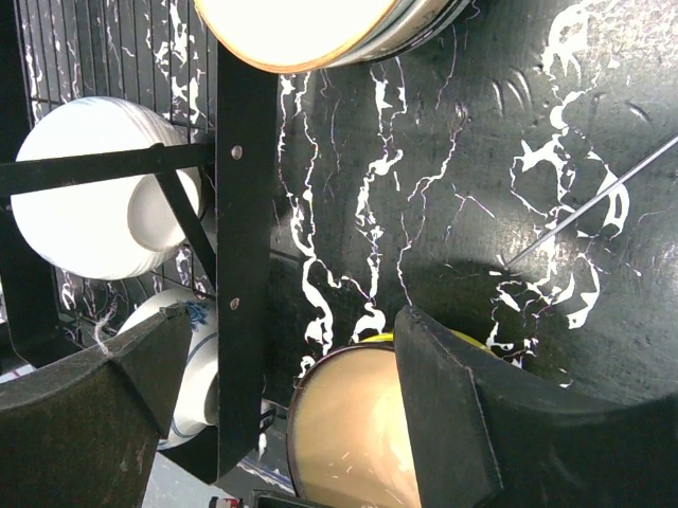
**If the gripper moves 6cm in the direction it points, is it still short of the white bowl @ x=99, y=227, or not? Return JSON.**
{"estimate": true}

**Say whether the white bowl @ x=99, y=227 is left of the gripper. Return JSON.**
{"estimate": true}

